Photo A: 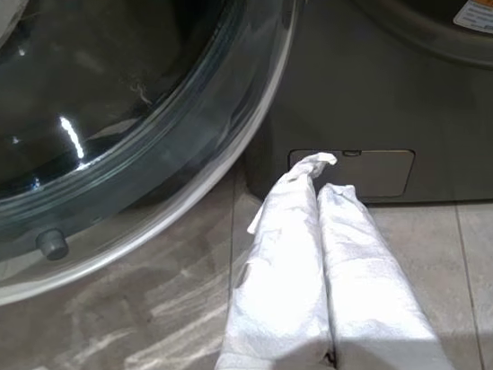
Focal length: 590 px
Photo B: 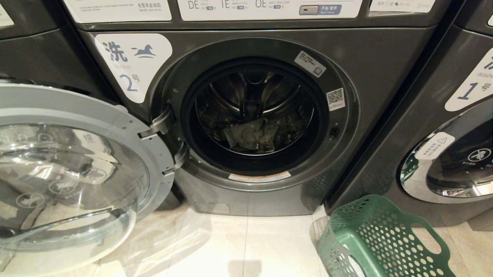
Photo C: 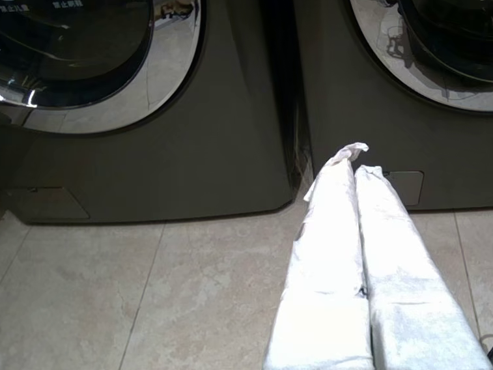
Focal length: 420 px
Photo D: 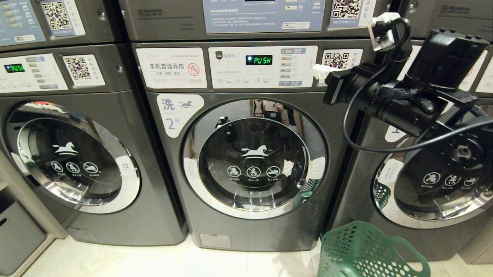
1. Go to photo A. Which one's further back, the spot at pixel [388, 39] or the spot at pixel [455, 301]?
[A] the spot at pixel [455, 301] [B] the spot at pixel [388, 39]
[A]
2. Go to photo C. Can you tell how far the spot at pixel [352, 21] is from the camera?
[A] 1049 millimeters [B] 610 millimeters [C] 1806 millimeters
[B]
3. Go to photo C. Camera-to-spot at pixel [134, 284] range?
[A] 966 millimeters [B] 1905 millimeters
[A]
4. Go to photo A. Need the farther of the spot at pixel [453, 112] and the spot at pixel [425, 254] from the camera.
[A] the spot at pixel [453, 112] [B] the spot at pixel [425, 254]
[B]
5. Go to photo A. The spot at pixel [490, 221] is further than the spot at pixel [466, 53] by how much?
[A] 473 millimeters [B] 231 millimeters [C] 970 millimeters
[B]
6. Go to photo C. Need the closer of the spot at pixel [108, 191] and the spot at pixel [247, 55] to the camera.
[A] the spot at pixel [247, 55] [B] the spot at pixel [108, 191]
[A]
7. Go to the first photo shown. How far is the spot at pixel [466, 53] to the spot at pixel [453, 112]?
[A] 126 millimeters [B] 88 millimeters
[B]
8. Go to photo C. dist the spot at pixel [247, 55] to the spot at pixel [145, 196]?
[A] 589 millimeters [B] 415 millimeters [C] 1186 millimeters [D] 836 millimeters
[B]
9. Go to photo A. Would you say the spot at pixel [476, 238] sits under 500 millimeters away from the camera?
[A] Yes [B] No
[B]
